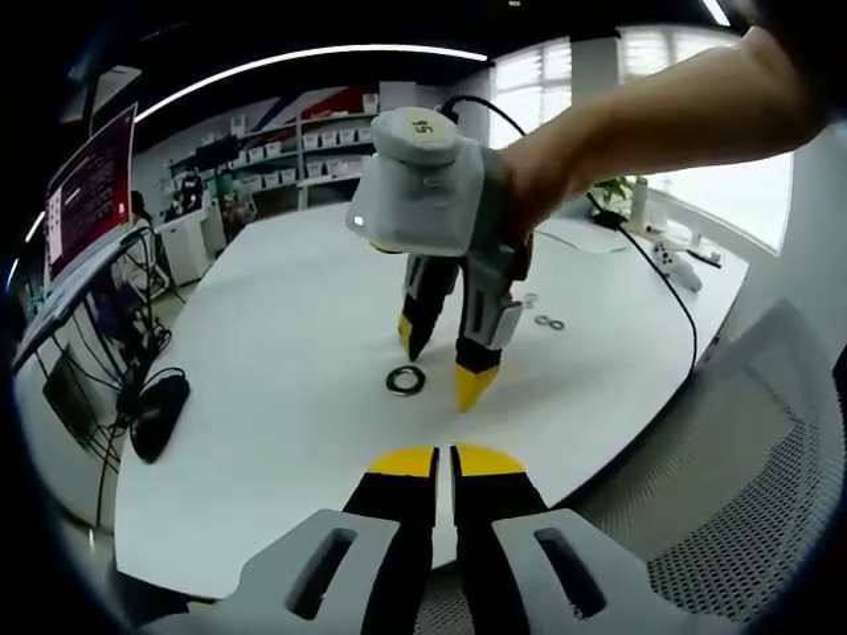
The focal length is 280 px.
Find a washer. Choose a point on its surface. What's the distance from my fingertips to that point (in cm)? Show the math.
Where the fingertips would meet: at (433, 430), depth ≈ 12.4 cm
Washer: at (401, 371), depth ≈ 26.1 cm
Forward = object depth - fingertip depth = 26.1 - 12.4 = 13.7 cm
Right of the fingertips ≈ -3.3 cm
Down from the fingertips ≈ -0.5 cm
Total distance = √(forward² + right² + down²) = √(13.7² + (-3.3)² + (-0.5)²) = 14.1 cm
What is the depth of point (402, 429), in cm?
20.9
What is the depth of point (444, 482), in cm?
17.3
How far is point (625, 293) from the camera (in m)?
0.40
